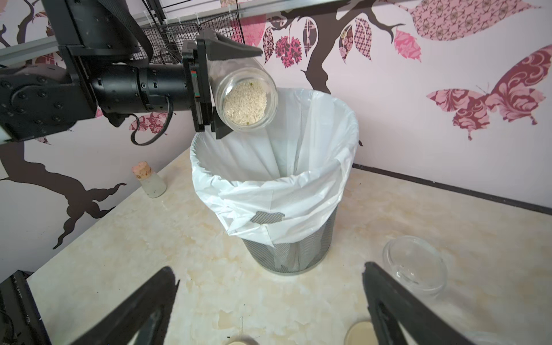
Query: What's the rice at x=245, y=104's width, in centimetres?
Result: roughly 5.5 centimetres
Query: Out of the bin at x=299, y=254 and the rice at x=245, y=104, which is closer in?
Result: the rice
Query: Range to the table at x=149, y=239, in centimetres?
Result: roughly 54.4 centimetres
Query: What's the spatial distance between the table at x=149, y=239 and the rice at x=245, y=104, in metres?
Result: roughly 0.501 metres
